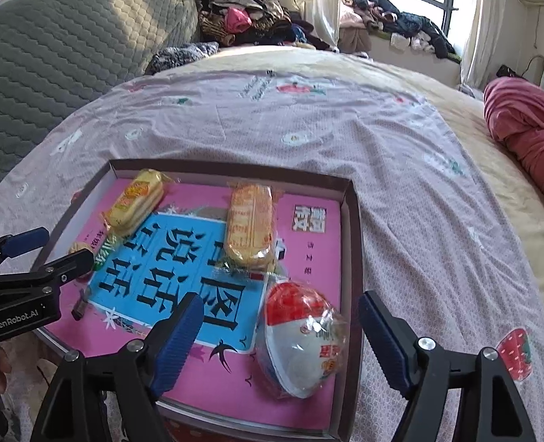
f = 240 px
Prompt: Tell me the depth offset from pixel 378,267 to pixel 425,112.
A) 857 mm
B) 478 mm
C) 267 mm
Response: C

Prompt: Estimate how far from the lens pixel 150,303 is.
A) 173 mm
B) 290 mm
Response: A

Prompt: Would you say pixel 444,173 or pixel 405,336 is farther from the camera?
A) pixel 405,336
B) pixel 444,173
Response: B

